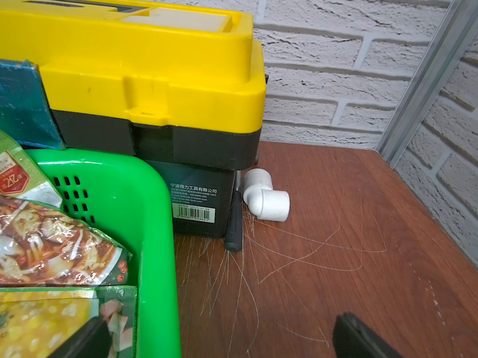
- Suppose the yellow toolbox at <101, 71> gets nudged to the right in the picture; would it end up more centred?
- Yes
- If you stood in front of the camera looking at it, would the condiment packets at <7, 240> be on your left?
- No
